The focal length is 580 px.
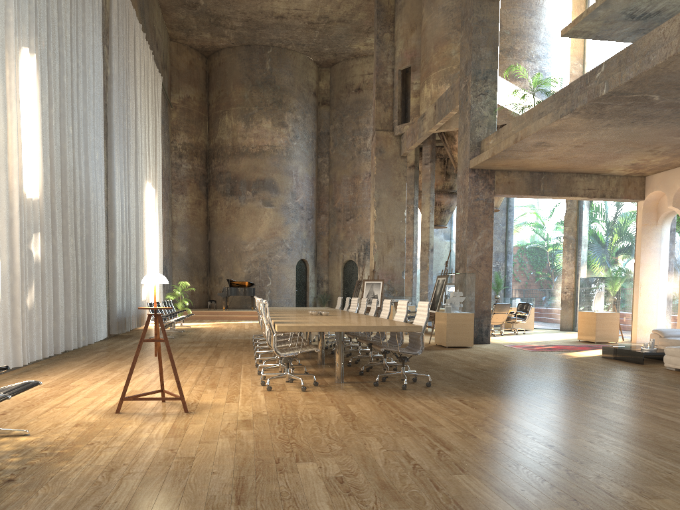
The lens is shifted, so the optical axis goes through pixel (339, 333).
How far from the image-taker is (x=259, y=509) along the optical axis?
118 inches

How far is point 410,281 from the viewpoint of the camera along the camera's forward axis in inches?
824

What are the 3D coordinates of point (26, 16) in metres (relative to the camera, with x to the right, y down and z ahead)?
(-4.32, -4.36, 8.03)

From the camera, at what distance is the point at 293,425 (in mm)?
4909

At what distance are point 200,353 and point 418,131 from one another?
35.0 feet

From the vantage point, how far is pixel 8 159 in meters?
7.57

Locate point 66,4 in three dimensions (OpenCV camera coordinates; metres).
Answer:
(-4.63, -5.58, 9.87)

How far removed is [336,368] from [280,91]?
2110 centimetres

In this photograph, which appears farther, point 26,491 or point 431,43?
point 431,43

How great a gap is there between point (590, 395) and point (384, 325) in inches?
96.0

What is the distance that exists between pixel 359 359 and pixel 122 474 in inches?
243

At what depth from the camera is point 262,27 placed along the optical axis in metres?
23.1

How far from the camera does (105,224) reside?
13.3 metres

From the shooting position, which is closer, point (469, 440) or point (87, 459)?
point (87, 459)

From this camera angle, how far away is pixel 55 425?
15.7ft

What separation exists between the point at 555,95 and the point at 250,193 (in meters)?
17.4

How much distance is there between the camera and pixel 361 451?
4.13 metres

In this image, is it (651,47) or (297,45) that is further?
(297,45)

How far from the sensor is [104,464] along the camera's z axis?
3.75m

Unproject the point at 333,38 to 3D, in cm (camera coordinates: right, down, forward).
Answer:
(-29, -1218, 2403)

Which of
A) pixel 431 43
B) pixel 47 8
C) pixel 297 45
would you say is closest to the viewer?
pixel 47 8

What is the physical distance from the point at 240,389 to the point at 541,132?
686 cm

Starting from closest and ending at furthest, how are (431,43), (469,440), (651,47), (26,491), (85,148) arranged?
(26,491), (469,440), (651,47), (85,148), (431,43)
